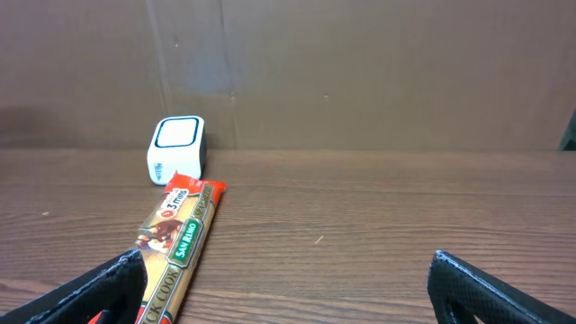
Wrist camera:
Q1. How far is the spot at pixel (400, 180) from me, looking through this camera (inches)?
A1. 20.3

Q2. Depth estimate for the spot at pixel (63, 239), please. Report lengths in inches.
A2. 15.6

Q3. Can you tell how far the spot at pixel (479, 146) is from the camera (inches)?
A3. 24.3

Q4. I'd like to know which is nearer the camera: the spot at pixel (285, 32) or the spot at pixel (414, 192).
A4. spot at pixel (414, 192)

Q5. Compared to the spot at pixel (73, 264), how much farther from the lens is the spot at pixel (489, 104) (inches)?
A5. 8.8

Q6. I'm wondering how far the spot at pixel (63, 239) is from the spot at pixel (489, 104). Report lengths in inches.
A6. 30.1

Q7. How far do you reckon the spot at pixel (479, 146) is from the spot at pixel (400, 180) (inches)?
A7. 9.6

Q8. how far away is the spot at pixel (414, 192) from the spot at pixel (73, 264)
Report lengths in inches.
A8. 19.4

